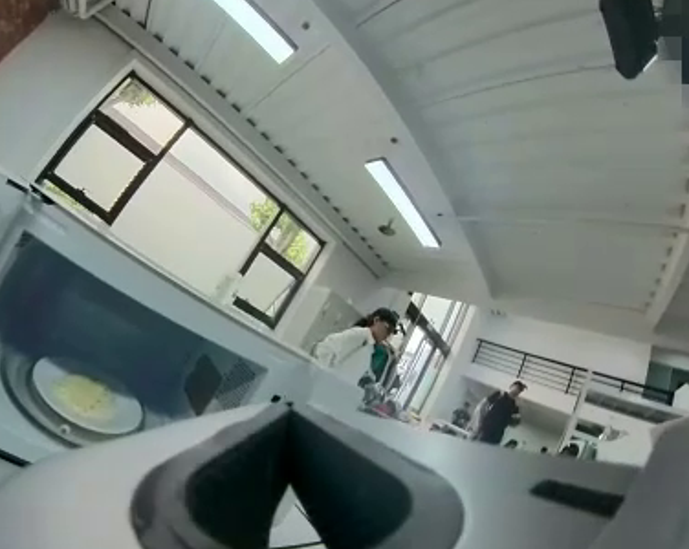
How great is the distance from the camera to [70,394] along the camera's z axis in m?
0.202

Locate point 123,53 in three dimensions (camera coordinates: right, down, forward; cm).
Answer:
(-202.4, -220.0, 168.3)

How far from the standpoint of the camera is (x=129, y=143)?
2053 mm

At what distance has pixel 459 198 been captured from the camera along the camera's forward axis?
2499 mm

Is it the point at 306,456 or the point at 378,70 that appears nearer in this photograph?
the point at 306,456

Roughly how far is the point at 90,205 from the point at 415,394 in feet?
16.248

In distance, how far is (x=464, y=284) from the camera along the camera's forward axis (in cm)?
371.0

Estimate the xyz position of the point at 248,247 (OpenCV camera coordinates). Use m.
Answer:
(-1.132, -0.319, 3.119)

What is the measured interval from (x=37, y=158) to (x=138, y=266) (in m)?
2.908

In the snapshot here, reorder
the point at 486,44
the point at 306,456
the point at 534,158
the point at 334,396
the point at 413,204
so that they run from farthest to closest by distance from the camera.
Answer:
the point at 413,204, the point at 534,158, the point at 486,44, the point at 334,396, the point at 306,456

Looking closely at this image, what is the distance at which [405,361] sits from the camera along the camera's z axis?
167.64 inches

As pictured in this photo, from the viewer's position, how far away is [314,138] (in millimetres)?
2532

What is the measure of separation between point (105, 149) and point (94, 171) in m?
0.249

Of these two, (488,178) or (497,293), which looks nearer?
(488,178)

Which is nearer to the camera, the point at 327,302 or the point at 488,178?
the point at 488,178

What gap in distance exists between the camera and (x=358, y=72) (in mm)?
1523

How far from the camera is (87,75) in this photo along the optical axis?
1.504m

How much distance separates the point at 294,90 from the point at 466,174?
5.232ft

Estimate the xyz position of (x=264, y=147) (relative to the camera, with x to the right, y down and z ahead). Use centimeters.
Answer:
(-84.7, -143.1, 280.7)

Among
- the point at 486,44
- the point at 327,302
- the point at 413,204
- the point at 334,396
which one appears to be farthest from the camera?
the point at 327,302

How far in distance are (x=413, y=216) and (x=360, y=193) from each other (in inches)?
35.30

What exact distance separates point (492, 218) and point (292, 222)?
2268 millimetres

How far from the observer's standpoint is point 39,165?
1394 mm
